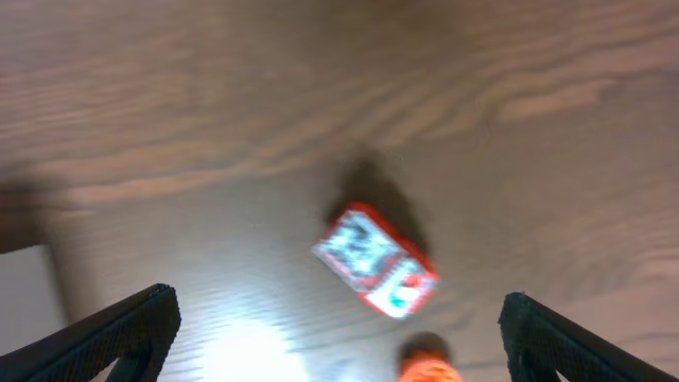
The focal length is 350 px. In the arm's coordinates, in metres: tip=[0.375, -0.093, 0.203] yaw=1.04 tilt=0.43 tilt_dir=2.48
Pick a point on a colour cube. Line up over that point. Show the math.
Colour cube: pixel (364, 249)
Where the gripper would land: (324, 239)
Offset right in the image ≈ 0.028 m
Offset up in the image ≈ -0.007 m
Image right, in the arm's axes = (cos(yaw), sin(yaw)) = (cos(1.04), sin(1.04)) = (0.506, 0.862)
Image up, in the arm's axes = (-sin(yaw), cos(yaw)) = (-0.862, 0.506)
Move = offset right × image right + offset up × image up = 0.028 × (0.506, 0.862) + (-0.007) × (-0.862, 0.506) = (0.020, 0.021) m
Goal = tip + move = (0.375, -0.093) + (0.020, 0.021) = (0.395, -0.072) m
Distance to move = √(0.020² + 0.021²) = 0.029 m
Already lined up (within 0.02 m)? 0.029 ≥ 0.02, so no
